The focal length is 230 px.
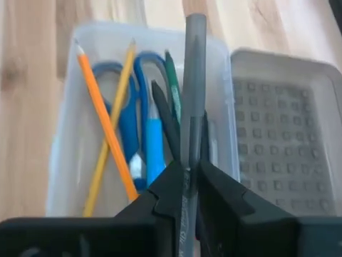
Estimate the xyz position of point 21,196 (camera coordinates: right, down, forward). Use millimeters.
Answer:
(-110, 50, 168)

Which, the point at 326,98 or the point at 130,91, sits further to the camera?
the point at 326,98

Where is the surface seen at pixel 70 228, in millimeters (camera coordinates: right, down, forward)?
(-15, 15, 35)

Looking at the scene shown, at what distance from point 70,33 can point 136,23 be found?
0.07 meters

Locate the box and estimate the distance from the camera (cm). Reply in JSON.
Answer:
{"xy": [74, 107], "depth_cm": 19.6}

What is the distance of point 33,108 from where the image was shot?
0.19 meters

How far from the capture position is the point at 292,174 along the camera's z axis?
227 mm

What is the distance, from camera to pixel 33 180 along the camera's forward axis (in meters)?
0.17

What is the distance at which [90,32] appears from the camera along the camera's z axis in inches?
7.32

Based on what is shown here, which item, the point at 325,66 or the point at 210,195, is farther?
the point at 325,66

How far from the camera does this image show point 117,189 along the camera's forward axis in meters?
0.18

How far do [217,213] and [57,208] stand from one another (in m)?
0.14

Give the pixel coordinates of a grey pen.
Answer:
(185, 181)

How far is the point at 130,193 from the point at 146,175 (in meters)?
0.02

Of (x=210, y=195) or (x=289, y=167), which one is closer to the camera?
(x=210, y=195)

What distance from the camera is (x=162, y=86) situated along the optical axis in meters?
0.20

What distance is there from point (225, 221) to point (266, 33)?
0.28m

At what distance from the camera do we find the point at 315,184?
0.23m

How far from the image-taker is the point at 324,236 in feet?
0.12
